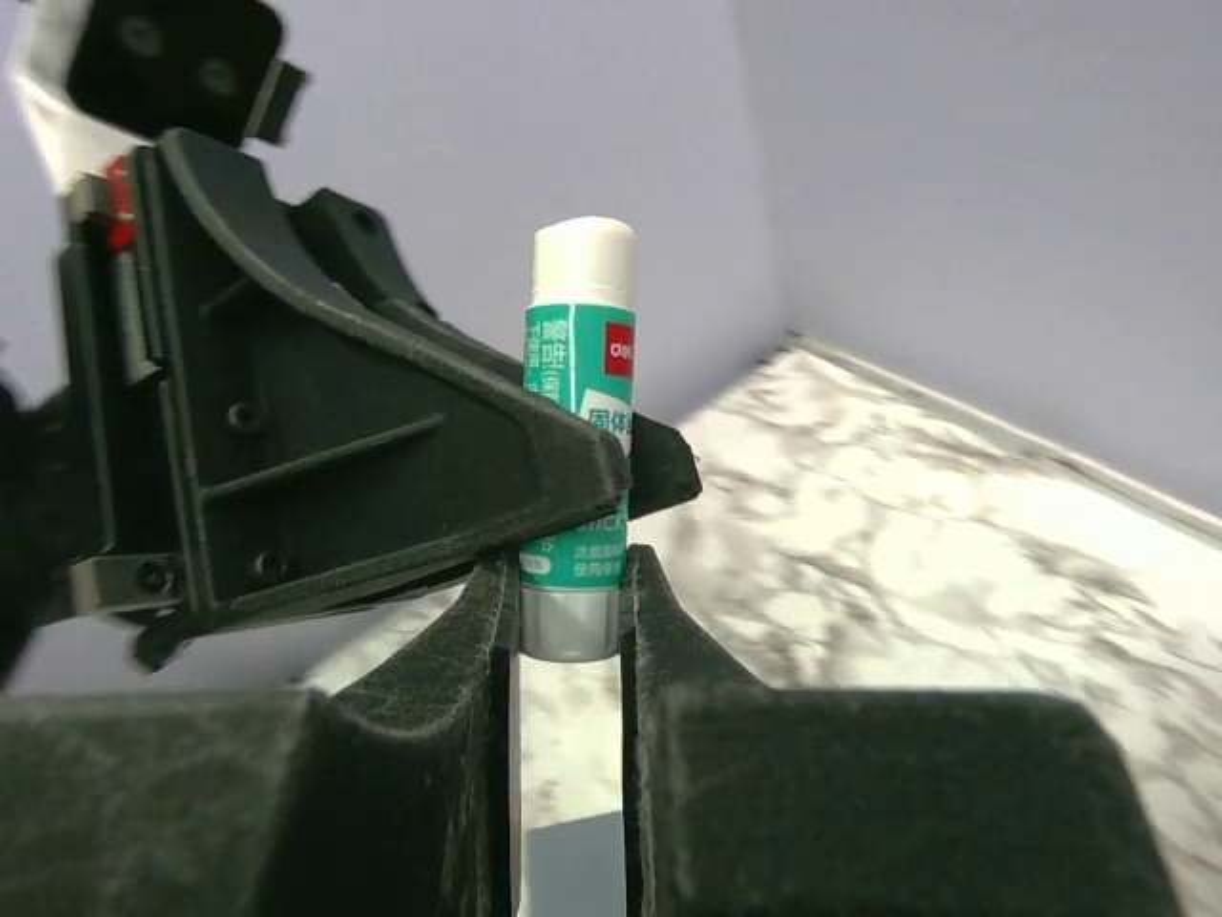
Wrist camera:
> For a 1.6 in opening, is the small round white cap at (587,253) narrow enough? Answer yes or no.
yes
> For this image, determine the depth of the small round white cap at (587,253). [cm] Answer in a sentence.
The small round white cap at (587,253) sits 12.3 cm from the camera.
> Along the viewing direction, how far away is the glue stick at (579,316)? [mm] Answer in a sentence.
In this image, the depth of the glue stick at (579,316) is roughly 122 mm.
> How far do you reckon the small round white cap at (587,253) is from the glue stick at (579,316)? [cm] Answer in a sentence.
The direct distance between the small round white cap at (587,253) and the glue stick at (579,316) works out to 1.1 cm.
